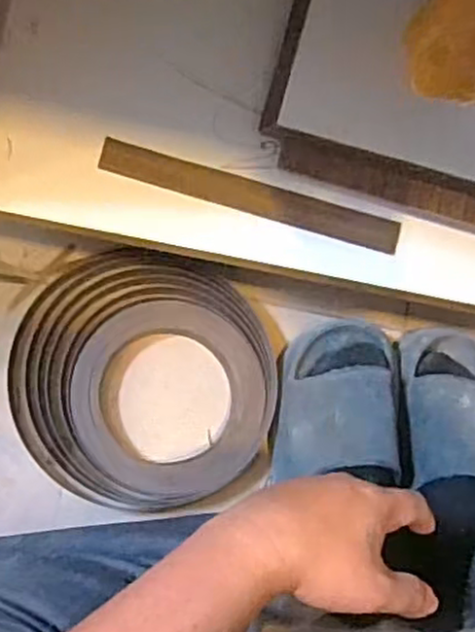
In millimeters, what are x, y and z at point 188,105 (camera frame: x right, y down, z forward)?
(-43, -175, 606)

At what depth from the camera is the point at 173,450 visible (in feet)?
2.191

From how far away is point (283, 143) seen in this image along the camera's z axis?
601 millimetres

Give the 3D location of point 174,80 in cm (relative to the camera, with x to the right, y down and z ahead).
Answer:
(-5.5, -19.8, 61.1)

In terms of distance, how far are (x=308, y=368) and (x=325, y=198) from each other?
0.533 feet

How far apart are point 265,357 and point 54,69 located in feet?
1.028

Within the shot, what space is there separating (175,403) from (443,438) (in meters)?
0.245

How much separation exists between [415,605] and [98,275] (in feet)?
1.352

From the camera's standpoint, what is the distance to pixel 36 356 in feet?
2.116

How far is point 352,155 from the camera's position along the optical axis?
0.601m

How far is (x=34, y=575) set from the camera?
0.422 m

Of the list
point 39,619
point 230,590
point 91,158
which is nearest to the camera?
point 230,590

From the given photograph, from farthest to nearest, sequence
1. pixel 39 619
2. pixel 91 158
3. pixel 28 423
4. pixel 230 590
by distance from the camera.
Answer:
pixel 28 423 → pixel 91 158 → pixel 39 619 → pixel 230 590

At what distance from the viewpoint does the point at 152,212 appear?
1.869 feet

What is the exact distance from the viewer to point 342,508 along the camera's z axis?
0.400 m

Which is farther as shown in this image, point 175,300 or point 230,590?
point 175,300

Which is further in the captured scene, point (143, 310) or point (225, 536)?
point (143, 310)

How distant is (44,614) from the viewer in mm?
396

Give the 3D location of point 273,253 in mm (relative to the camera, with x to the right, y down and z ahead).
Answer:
(27, -50, 588)

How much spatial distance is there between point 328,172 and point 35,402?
330 millimetres

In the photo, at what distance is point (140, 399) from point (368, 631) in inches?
11.68

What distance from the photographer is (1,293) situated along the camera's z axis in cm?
67.4

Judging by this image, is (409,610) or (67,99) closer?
(409,610)
